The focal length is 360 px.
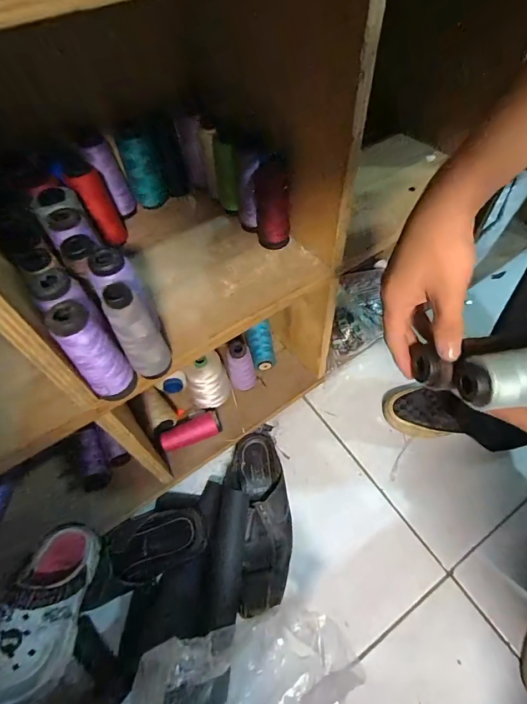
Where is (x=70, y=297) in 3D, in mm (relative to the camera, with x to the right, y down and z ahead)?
(-176, -50, 330)

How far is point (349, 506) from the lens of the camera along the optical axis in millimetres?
661

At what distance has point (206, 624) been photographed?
1.693 feet

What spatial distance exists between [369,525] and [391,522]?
0.038 m

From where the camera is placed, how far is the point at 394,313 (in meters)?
0.290

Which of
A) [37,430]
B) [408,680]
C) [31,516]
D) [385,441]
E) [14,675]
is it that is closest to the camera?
[37,430]

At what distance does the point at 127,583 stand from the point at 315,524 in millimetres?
323

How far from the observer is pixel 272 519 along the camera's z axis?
23.94 inches

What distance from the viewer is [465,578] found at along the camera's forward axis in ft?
1.892

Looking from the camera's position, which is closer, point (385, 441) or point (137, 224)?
point (137, 224)

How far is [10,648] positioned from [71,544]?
0.133 metres

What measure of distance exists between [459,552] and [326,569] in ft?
0.736

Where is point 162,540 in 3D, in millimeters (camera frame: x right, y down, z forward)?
(-168, 311, 600)

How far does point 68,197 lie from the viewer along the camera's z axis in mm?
408

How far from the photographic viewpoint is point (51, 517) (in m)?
0.589

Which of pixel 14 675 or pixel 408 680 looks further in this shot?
pixel 408 680

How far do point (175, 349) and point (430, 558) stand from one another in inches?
21.01

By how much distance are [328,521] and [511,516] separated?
1.054ft

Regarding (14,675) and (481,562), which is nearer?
(14,675)

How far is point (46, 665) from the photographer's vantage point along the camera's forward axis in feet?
1.469

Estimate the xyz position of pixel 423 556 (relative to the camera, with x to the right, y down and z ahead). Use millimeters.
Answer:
(262, 333, 590)

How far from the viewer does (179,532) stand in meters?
0.607

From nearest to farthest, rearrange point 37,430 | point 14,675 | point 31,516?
point 37,430 → point 14,675 → point 31,516
